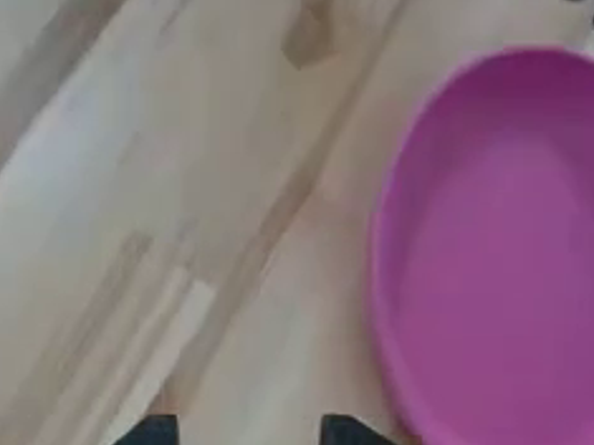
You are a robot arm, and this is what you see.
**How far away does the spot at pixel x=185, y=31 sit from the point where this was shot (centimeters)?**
31.0 cm.

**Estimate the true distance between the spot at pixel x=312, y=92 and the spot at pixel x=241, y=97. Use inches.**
1.3 in.

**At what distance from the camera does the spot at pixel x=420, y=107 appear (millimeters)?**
332 mm.

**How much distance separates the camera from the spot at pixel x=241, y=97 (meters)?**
0.319 m.

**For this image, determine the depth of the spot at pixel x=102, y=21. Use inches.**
11.5 in.

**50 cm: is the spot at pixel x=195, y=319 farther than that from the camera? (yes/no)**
No.

